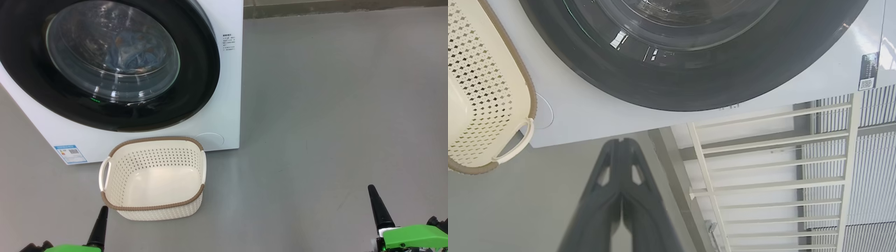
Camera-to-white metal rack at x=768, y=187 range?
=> around 192.9 cm
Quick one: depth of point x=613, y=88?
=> around 43.8 cm
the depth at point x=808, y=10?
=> around 36.5 cm
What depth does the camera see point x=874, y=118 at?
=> around 162.6 cm
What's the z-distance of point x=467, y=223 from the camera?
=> around 44.9 cm
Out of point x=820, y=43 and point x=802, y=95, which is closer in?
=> point x=820, y=43
